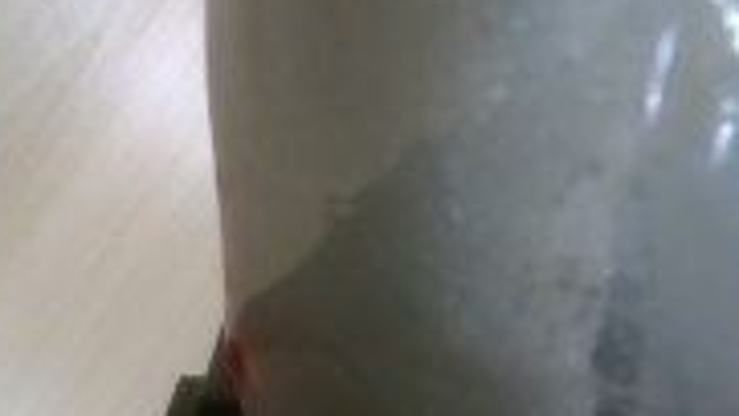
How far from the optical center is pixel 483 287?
0.226ft

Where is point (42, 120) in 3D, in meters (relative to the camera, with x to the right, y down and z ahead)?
(-0.107, -0.028, 0.290)

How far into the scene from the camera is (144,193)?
0.331 metres

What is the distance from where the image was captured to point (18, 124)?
0.928 feet

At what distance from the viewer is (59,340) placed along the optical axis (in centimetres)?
30.9

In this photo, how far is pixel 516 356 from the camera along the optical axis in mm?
68

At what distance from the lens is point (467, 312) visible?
69mm

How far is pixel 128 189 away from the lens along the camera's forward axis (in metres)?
0.327

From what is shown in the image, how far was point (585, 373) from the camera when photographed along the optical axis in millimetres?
68

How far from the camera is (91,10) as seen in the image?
282 millimetres

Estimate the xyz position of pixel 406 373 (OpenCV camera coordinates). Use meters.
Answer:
(0.003, 0.013, 0.070)
